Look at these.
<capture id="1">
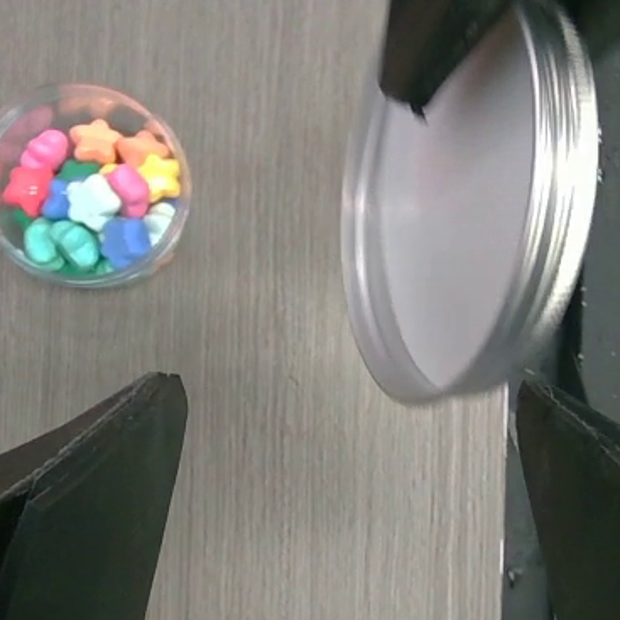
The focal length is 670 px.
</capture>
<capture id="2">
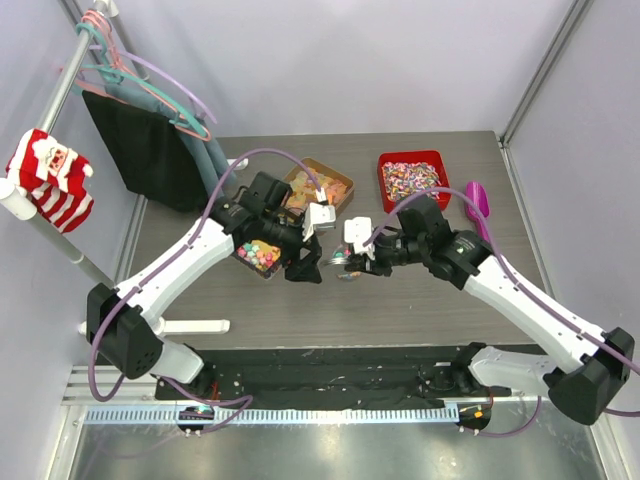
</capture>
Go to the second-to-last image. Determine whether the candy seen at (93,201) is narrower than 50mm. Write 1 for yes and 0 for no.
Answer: 0
